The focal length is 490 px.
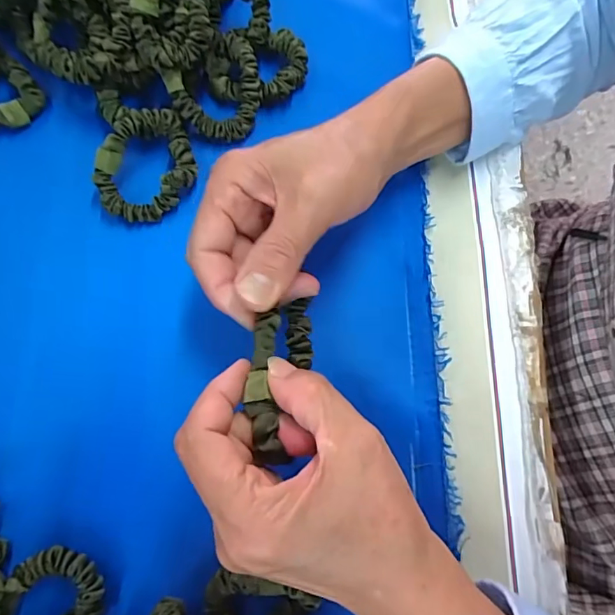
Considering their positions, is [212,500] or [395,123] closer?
[212,500]

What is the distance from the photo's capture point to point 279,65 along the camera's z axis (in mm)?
356

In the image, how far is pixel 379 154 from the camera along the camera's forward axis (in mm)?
250

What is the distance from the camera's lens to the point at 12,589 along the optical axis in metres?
0.24

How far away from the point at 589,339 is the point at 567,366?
0.03 meters

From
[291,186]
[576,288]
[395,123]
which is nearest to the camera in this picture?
[291,186]

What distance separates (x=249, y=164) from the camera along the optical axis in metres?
0.24

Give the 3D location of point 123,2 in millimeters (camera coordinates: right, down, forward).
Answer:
(-119, -196, 313)

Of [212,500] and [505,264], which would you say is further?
[505,264]

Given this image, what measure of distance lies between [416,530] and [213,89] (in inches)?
12.20

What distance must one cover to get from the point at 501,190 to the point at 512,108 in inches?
2.08

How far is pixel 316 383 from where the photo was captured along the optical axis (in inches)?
8.43

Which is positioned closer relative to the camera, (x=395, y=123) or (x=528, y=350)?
(x=395, y=123)

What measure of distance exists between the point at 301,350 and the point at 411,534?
99mm

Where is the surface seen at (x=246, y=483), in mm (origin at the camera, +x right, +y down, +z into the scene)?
(-23, 67, 184)

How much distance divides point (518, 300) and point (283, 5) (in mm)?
266

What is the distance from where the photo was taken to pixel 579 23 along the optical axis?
0.964 feet

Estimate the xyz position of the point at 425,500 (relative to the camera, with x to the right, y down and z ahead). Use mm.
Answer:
(66, 108, 274)

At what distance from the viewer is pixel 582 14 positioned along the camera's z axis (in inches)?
11.55

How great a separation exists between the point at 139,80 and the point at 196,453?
0.902ft

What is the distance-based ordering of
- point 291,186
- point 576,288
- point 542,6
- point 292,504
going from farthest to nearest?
point 576,288 → point 542,6 → point 291,186 → point 292,504

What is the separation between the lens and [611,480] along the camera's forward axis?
0.33 m

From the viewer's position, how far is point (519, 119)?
319 millimetres
